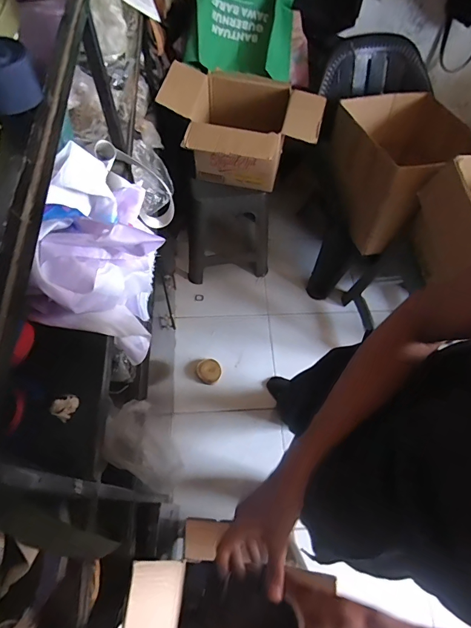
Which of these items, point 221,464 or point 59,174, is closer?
point 59,174

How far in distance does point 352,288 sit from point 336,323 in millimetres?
175

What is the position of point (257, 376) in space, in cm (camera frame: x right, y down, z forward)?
(8.6, 24.5, 146.6)

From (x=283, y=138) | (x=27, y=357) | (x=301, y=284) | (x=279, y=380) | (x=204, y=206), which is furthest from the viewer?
(x=301, y=284)

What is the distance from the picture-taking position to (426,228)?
113.4 centimetres

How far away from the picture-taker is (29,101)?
334 mm

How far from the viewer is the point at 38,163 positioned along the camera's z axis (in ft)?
1.10

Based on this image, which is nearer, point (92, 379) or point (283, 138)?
point (92, 379)

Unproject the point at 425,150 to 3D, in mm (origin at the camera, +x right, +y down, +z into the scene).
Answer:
(657, -566, 1302)

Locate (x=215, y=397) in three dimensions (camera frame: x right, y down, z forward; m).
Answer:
(-0.074, 0.315, 1.410)

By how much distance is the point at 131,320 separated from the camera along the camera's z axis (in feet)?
1.88

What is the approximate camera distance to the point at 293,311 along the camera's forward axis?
5.172 feet

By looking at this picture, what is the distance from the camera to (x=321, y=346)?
1514 mm

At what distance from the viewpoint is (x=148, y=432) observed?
129.2 cm

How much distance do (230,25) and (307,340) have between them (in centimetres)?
115.6

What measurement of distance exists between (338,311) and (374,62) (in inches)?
36.30

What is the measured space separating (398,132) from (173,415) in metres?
1.26

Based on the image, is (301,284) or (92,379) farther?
(301,284)

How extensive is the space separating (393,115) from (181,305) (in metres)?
1.04

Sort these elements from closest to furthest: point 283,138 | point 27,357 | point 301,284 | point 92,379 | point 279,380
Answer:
point 27,357 → point 92,379 → point 283,138 → point 279,380 → point 301,284

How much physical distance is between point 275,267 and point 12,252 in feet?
4.71

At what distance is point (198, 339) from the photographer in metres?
1.50

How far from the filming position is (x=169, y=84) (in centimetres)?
116.8
